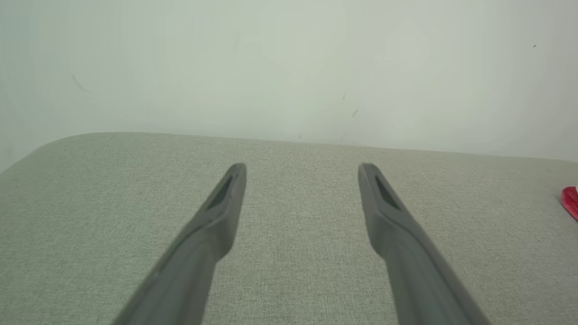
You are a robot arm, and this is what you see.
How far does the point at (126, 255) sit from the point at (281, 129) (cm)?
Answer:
~42 centimeters
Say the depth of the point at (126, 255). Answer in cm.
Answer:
The depth is 25 centimeters.
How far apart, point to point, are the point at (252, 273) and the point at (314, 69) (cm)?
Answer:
Roughly 42 centimeters in a straight line.
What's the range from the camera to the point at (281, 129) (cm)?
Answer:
I'd estimate 62 centimeters.
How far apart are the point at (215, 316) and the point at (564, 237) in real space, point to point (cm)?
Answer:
About 39 centimeters.
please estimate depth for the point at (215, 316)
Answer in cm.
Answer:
21 centimeters from the camera.
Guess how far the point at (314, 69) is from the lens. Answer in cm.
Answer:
55 centimeters, roughly.
